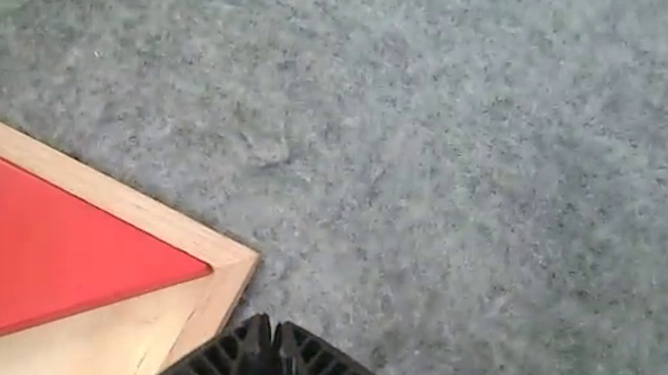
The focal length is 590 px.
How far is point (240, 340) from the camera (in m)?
0.124
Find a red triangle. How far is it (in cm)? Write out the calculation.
Location: (40, 242)
Opposite edges: (4, 333), (75, 197)
Apparent size = √((75 - 4)² + (333 - 197)²) = 153 px
Actual size ≈ 4.5 cm
Distance = focal length × actual size / apparent size = 590 × 4.5 / 153 = 17.4 cm
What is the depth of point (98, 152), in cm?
19.9
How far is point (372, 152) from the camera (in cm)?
20.8
